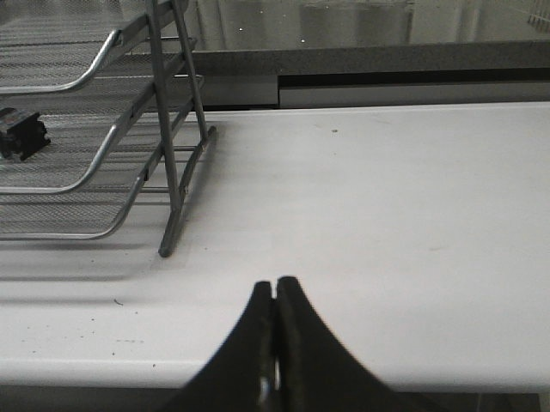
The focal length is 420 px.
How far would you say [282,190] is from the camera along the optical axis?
0.478 meters

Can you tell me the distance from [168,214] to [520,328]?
1.075 ft

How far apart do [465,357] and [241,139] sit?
400mm

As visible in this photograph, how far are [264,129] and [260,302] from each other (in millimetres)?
537

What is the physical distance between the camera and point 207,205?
0.458 metres

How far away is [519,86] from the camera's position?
645 millimetres

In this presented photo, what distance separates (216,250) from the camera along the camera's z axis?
392 mm

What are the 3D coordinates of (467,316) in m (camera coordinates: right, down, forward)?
(0.144, 0.089, 0.315)

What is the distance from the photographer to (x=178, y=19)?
449mm

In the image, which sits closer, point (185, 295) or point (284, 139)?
point (185, 295)

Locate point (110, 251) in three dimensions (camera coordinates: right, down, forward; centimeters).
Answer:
(-15.2, 5.2, 39.9)

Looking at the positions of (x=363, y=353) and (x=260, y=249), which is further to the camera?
(x=260, y=249)

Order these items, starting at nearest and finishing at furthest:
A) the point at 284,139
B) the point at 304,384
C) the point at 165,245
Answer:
1. the point at 304,384
2. the point at 165,245
3. the point at 284,139

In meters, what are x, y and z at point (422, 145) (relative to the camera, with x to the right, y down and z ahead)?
(0.196, -0.066, 0.554)

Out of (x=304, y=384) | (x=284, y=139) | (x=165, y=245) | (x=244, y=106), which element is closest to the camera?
(x=304, y=384)

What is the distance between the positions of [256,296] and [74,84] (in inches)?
10.13

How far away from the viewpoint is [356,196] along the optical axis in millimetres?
459

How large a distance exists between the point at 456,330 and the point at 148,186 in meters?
0.340

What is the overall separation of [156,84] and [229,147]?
19.8cm

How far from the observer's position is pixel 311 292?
0.343m

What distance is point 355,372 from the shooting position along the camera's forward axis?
2.74 inches

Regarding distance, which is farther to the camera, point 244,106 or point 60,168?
point 244,106

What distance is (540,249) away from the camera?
1.229ft
